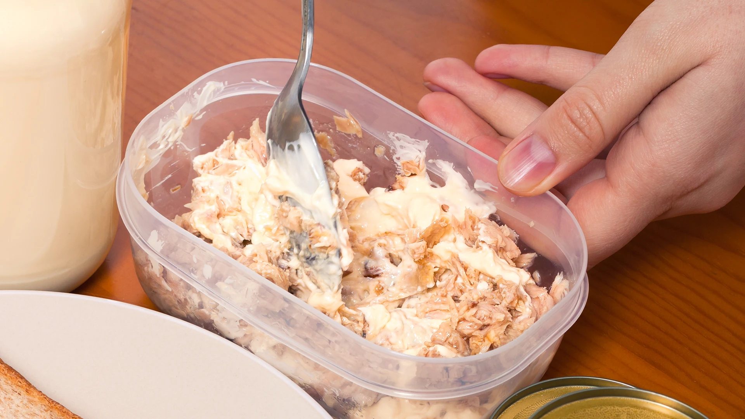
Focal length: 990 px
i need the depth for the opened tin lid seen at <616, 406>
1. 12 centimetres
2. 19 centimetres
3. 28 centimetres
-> 3
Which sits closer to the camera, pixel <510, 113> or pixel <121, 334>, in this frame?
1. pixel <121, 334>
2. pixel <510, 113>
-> 1
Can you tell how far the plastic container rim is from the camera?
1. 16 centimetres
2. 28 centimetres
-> 2
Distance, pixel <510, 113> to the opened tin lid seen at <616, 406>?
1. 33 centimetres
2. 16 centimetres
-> 2
